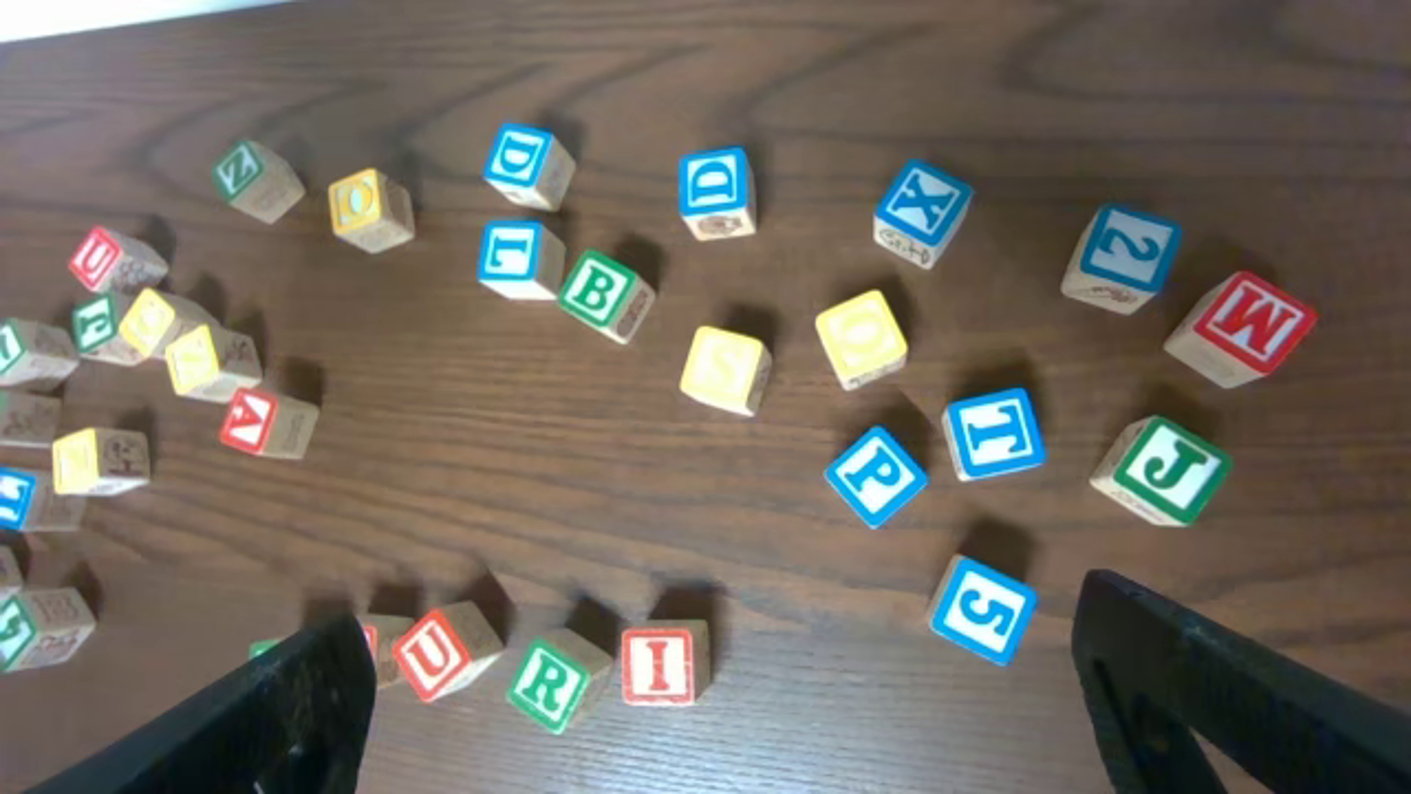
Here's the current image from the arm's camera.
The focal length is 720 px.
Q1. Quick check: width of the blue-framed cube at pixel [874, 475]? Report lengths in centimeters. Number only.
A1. 2.9

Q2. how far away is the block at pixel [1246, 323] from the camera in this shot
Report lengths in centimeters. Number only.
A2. 26.1

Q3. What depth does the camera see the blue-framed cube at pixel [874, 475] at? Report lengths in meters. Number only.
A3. 0.283

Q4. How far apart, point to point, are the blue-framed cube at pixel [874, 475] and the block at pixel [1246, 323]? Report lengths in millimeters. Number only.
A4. 146

